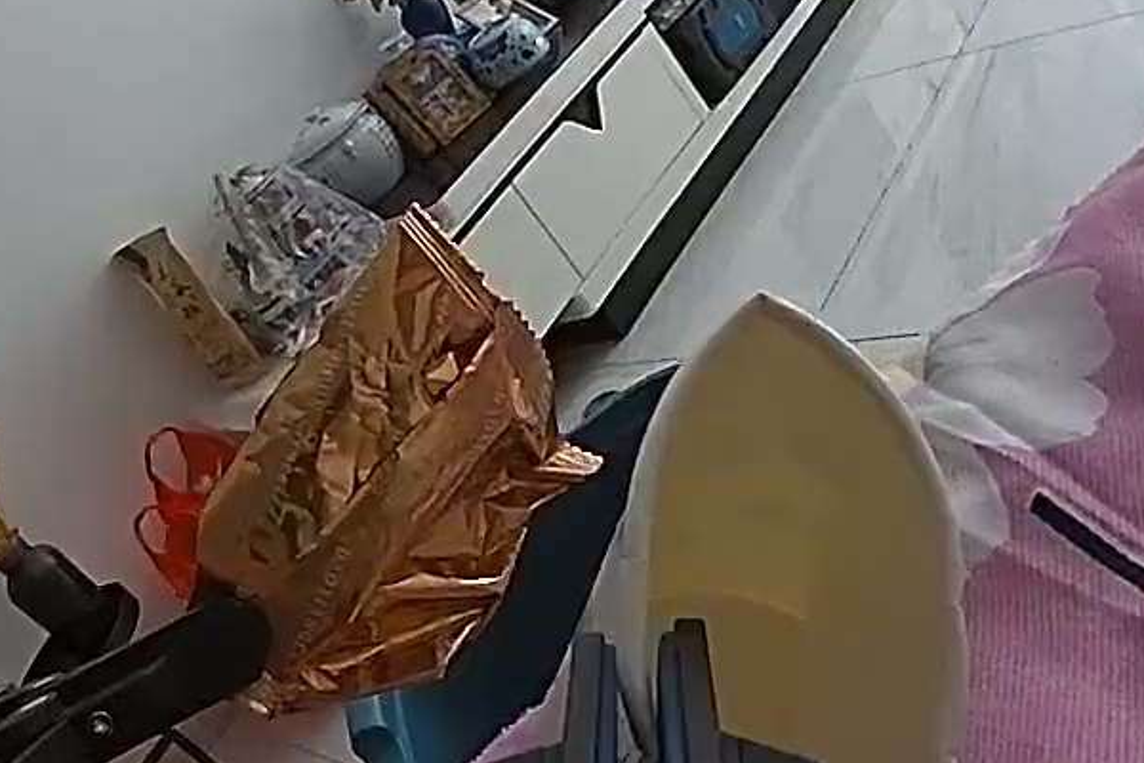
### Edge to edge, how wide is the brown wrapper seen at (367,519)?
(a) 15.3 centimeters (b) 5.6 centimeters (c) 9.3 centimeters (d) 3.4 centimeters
(c)

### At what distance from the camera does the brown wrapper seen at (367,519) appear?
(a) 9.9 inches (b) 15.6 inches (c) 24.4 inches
(a)

